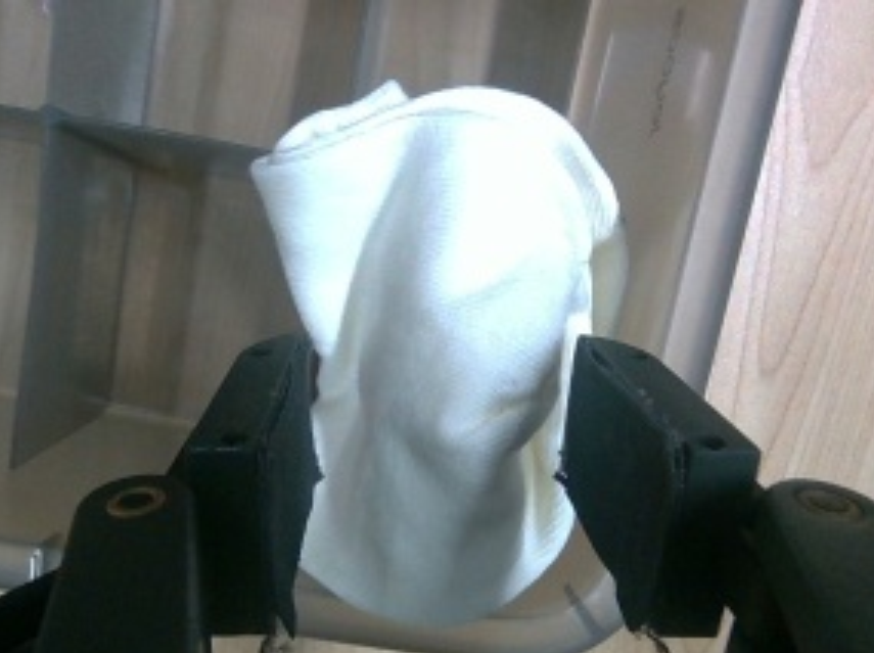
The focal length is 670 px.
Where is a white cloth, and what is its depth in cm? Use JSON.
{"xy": [440, 194], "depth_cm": 9.5}
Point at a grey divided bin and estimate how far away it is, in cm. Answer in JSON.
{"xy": [7, 280], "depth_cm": 18.7}
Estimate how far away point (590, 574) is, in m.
0.12
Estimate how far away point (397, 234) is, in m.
0.10
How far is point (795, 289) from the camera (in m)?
0.19
